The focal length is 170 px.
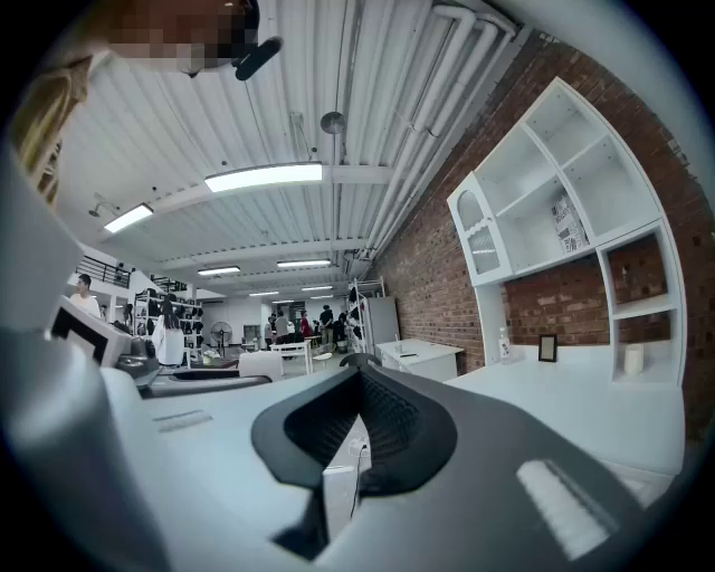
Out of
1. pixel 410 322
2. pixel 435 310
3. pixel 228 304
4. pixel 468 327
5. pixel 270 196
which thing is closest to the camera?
pixel 468 327

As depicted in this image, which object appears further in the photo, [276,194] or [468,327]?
[276,194]

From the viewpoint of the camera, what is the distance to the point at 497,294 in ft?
3.008

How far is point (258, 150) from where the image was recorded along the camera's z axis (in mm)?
1287

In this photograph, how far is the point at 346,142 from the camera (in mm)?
1417

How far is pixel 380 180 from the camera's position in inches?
68.87

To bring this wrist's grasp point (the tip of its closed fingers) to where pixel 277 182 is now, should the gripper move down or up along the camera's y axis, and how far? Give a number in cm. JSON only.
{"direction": "up", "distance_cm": 102.4}

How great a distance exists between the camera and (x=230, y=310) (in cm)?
390.7

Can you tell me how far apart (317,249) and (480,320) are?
10.258 feet

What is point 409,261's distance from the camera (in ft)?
7.768

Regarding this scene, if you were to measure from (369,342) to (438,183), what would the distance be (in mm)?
2500

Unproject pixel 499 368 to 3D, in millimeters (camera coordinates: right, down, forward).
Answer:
(785, 469, 722)

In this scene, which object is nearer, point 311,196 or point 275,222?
point 311,196

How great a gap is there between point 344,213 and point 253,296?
3.358 m

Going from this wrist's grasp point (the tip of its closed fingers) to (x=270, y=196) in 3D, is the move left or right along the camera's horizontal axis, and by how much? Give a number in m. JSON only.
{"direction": "left", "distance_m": 1.213}

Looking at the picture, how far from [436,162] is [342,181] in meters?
1.013

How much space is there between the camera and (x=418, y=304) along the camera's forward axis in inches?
86.65

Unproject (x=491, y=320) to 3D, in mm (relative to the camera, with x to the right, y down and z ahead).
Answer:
(808, 219, 871)

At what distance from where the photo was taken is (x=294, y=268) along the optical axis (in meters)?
4.051

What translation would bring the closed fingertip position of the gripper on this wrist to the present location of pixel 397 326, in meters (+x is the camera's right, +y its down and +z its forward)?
(0.648, 0.671, 2.683)

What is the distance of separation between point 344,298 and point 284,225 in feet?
7.805

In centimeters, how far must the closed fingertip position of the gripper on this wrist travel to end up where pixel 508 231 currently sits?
103.3

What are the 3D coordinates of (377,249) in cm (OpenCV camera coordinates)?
(34.3, -68.8, 326.0)

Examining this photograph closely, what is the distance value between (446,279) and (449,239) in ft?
1.323

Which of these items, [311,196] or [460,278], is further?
[311,196]

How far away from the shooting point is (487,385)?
58.9 centimetres

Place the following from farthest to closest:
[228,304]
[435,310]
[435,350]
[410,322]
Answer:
[228,304] > [410,322] > [435,310] > [435,350]
